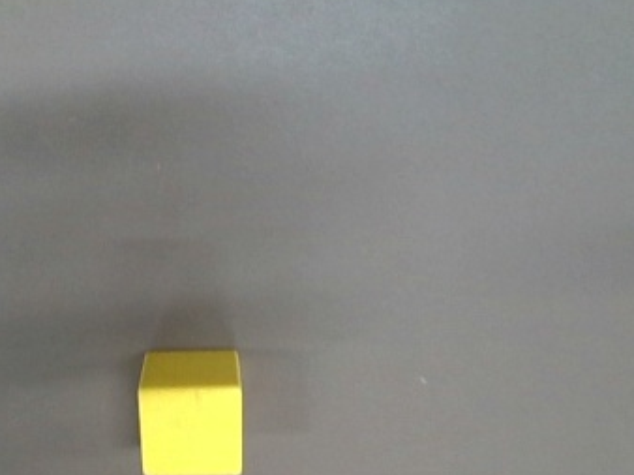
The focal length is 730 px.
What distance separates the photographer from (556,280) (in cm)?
39.4

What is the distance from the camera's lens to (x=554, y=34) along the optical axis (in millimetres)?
364

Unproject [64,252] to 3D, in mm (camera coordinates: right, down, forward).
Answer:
(-127, 7, 355)

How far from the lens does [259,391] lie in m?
0.387

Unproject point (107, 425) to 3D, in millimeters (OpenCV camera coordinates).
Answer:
(-114, 102, 380)

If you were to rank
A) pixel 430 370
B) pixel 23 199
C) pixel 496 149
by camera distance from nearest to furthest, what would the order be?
pixel 23 199 → pixel 496 149 → pixel 430 370

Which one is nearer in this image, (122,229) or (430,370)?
(122,229)

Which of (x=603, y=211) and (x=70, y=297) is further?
(x=603, y=211)

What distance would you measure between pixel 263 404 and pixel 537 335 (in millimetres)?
152

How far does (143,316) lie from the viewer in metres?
0.369

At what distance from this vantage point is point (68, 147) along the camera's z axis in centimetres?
34.4

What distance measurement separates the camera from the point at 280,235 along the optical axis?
36.8 cm

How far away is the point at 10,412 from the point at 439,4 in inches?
11.76

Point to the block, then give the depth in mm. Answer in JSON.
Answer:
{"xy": [190, 412], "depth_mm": 336}

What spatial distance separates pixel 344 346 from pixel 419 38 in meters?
0.157

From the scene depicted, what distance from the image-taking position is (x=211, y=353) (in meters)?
0.374

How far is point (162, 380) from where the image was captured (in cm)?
34.2

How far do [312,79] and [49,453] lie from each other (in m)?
0.242
